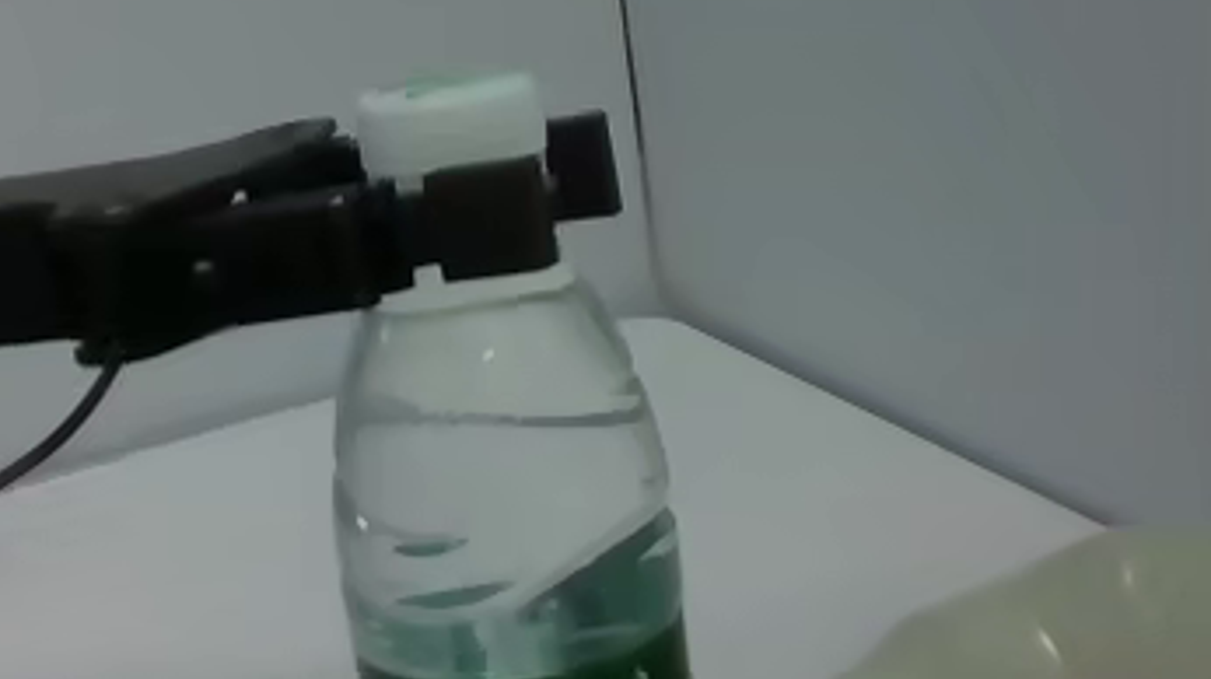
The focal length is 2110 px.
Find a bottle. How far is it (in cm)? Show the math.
Location: (505, 526)
Edge pixels: (360, 664), (679, 625)
Span in the image = sqrt((679 - 360)^2 + (664 - 625)^2) = 321 px
True span: about 5.9 cm
Depth = focal length * true span / span in the image = 2110 * 5.9 / 321 = 38.8 cm
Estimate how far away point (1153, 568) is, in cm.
50.9
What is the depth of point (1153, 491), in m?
0.630
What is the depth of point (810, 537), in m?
0.677
